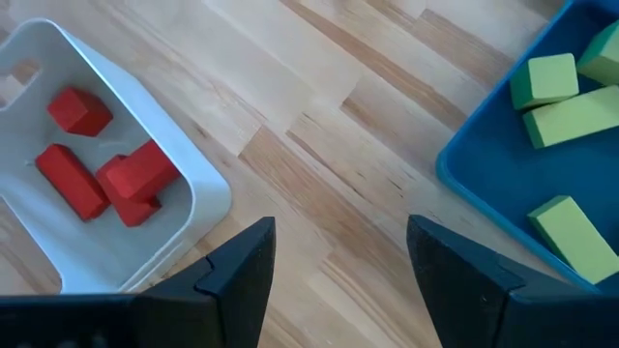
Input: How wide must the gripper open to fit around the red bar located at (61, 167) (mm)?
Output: 31
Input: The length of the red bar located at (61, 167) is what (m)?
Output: 0.079
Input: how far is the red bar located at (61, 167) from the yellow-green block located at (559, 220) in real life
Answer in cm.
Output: 42.2
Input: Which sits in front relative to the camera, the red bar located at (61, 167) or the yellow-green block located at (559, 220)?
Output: yellow-green block
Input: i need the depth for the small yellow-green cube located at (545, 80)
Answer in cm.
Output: 21.7
